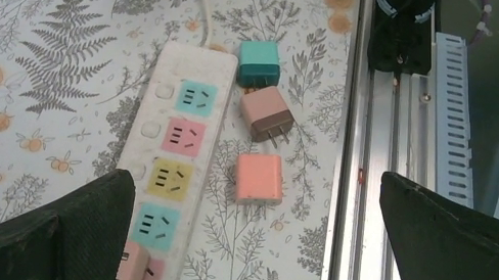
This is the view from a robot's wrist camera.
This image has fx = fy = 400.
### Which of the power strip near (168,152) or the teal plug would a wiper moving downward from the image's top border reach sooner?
the teal plug

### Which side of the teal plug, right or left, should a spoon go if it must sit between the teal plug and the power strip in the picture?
left

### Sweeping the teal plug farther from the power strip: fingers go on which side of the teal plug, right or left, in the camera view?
left

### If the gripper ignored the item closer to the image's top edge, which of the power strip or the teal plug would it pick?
the power strip

